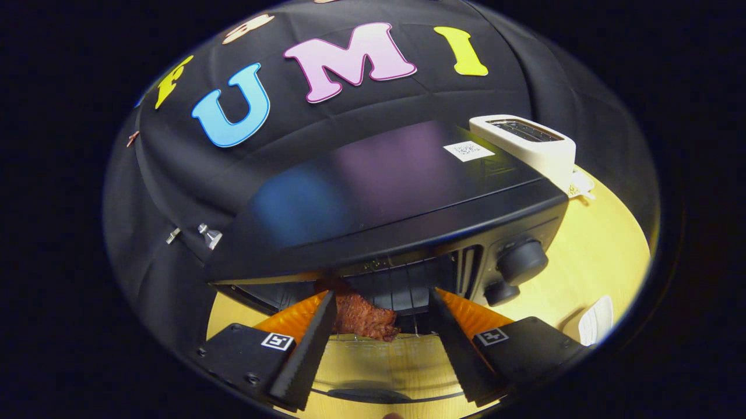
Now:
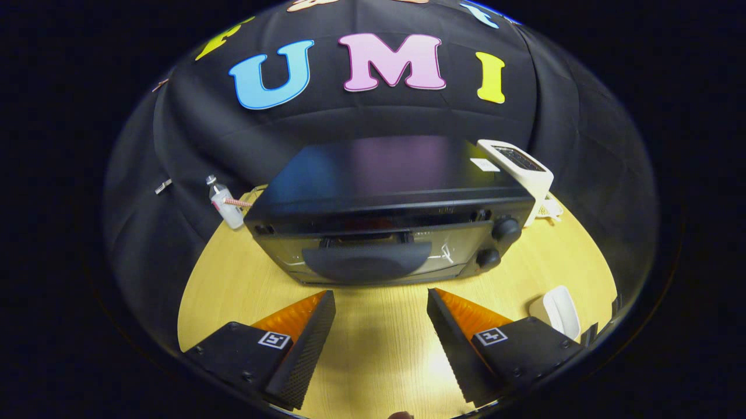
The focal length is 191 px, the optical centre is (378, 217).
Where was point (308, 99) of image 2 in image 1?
[276, 123]
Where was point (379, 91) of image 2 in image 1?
[345, 94]
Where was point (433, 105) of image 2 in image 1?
[411, 93]
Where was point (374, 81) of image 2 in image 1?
[336, 85]
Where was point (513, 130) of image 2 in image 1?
[509, 100]
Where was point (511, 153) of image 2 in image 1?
[514, 126]
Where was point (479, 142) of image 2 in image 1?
[471, 121]
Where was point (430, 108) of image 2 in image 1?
[410, 97]
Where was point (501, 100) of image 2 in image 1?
[484, 71]
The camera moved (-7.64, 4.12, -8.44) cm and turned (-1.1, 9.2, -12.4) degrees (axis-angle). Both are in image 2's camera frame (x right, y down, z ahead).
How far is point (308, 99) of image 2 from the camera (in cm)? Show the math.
In image 1: (276, 123)
Lens distortion: too large to triangulate
Depth ~ 50.5 cm
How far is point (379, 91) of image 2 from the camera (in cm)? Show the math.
In image 1: (345, 94)
Lens distortion: too large to triangulate
Depth ~ 51.7 cm
